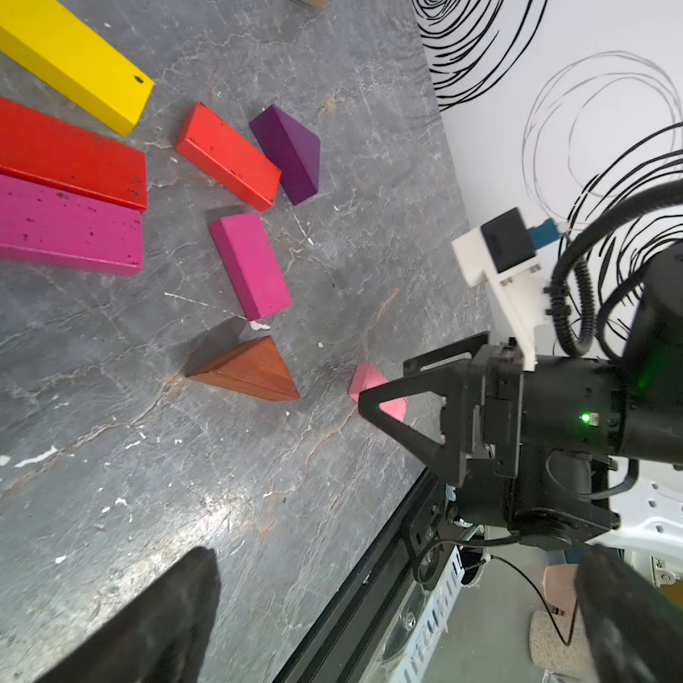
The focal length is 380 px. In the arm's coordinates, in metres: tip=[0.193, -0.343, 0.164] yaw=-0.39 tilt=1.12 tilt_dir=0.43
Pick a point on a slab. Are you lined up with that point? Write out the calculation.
Slab: pixel (29, 145)
Spot straight below the gripper: (129, 509)
Error right in the picture ≈ -0.064 m
Error up in the picture ≈ 0.141 m
Picture right, in the arm's axes = (cos(yaw), sin(yaw)) = (cos(-0.39), sin(-0.39)) = (0.925, -0.380)
Picture up, in the arm's axes = (-sin(yaw), cos(yaw)) = (0.380, 0.925)
Move = error right * picture right + error up * picture up = -0.064 * (0.925, -0.380) + 0.141 * (0.380, 0.925) = (-0.006, 0.155) m
Goal = tip + move = (0.193, -0.343) + (-0.006, 0.155) = (0.187, -0.188) m
Length of the move = sqrt((-0.006)^2 + 0.155^2) = 0.155 m
Lined up (within 0.02 m)? 0.155 >= 0.02, so no
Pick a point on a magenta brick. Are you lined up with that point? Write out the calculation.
Magenta brick: pixel (21, 221)
Spot straight below the gripper: (129, 509)
Error right in the picture ≈ -0.060 m
Error up in the picture ≈ 0.110 m
Picture right, in the arm's axes = (cos(yaw), sin(yaw)) = (cos(-0.39), sin(-0.39)) = (0.925, -0.380)
Picture up, in the arm's axes = (-sin(yaw), cos(yaw)) = (0.380, 0.925)
Move = error right * picture right + error up * picture up = -0.060 * (0.925, -0.380) + 0.110 * (0.380, 0.925) = (-0.014, 0.125) m
Goal = tip + move = (0.193, -0.343) + (-0.014, 0.125) = (0.179, -0.218) m
Length of the move = sqrt((-0.014)^2 + 0.125^2) = 0.126 m
Lined up (within 0.02 m)? 0.126 >= 0.02, so no
